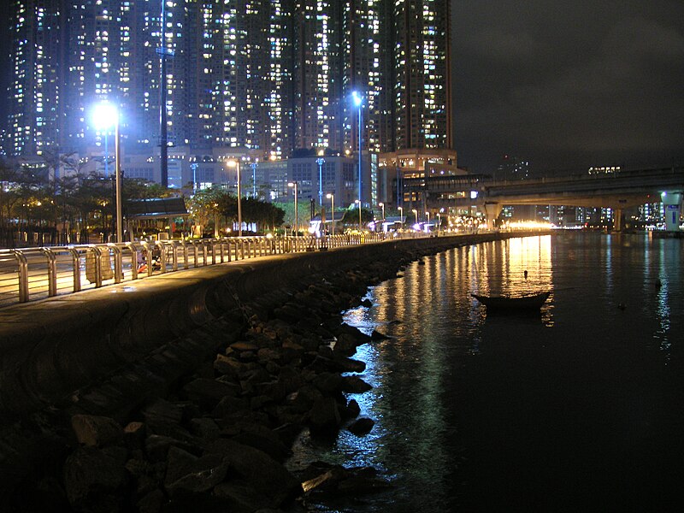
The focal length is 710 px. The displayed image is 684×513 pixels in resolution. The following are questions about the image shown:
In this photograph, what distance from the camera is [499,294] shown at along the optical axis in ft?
142

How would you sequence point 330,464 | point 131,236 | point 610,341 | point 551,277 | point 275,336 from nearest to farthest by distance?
point 330,464 < point 275,336 < point 610,341 < point 131,236 < point 551,277

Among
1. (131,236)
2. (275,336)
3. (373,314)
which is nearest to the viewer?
(275,336)

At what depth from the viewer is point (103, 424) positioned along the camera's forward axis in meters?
9.70

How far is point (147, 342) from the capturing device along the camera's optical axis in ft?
49.4

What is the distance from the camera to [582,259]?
79.5 m

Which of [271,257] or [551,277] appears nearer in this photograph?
[271,257]

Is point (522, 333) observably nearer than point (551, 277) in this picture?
Yes

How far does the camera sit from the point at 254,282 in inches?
1113

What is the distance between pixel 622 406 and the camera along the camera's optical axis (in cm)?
1622

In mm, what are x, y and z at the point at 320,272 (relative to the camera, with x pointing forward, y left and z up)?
(43594, 1340, -973)

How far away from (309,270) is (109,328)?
2820 cm

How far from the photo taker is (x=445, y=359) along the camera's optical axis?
21.9 meters

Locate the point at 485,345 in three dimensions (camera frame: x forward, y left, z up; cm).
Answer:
(2412, -487, -304)

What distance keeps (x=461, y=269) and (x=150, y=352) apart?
5217 cm

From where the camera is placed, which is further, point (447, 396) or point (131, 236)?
point (131, 236)

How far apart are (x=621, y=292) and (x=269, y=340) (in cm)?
2935

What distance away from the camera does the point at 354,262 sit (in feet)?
188

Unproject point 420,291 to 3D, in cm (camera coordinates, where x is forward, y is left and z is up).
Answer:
(4362, -481, -218)

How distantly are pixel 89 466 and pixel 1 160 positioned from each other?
67.2 metres

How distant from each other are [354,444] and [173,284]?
7791 millimetres

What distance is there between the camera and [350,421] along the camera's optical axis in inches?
572

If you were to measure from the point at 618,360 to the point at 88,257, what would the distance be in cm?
1575
